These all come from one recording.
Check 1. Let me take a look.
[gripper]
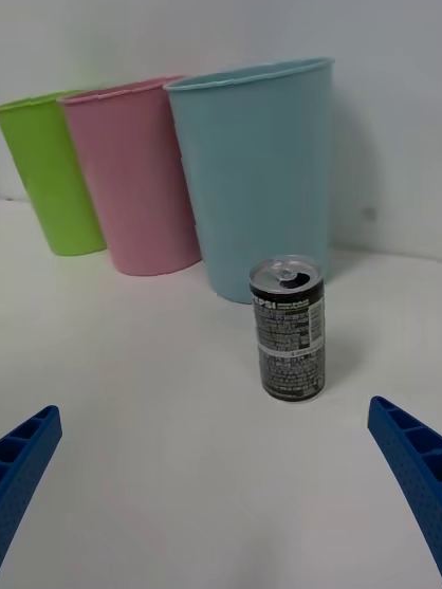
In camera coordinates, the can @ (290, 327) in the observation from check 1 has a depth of 28.8cm.
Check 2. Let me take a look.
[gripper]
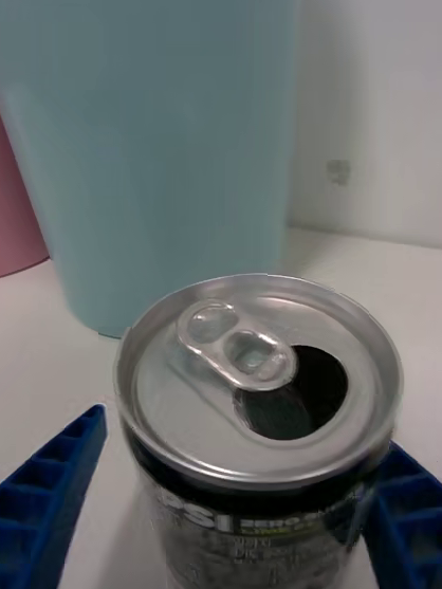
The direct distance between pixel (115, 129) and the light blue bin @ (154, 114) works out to 1.6cm.
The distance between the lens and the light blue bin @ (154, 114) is 15.6cm.
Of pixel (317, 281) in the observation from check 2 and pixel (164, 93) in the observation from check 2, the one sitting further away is pixel (317, 281) in the observation from check 2.
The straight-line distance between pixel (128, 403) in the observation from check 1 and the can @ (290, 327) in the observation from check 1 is 15.9cm.
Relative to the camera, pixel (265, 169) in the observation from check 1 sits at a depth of 37.0cm.
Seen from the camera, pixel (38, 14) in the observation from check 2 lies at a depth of 13.7cm.
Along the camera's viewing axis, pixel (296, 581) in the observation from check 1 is 21.7cm out.
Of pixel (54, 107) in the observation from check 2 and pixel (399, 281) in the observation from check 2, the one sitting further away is pixel (399, 281) in the observation from check 2.
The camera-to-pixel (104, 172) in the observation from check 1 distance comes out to 47.5cm.
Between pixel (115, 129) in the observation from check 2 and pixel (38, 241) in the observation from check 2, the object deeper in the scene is pixel (38, 241) in the observation from check 2.
